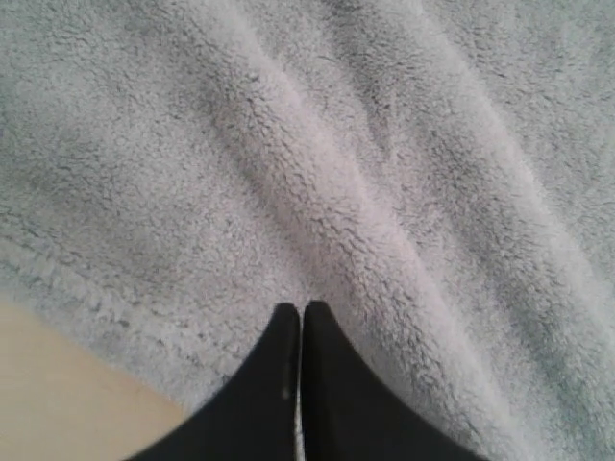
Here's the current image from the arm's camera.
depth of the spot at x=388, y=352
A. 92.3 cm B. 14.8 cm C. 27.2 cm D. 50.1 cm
B.
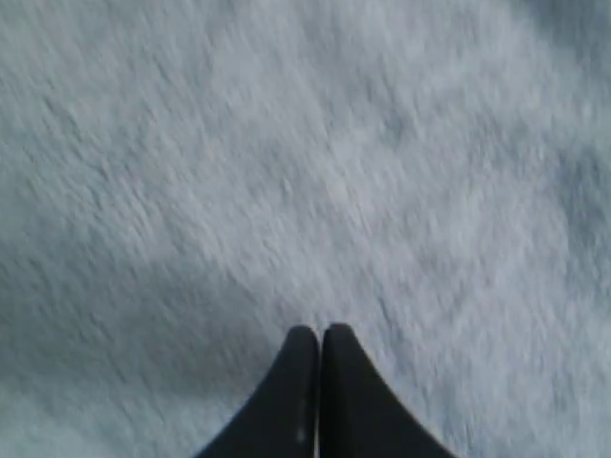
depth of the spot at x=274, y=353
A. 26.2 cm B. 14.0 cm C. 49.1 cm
B.
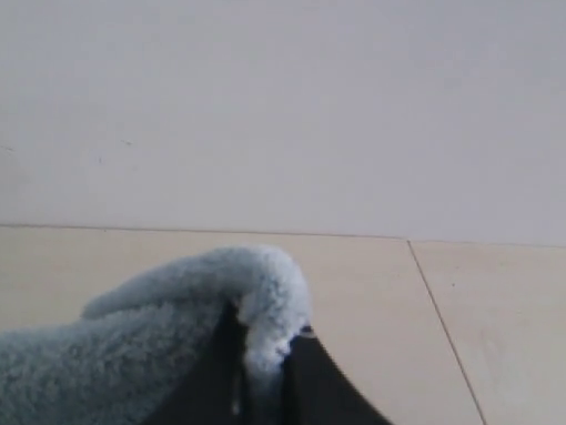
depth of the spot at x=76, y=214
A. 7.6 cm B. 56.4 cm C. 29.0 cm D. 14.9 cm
B.
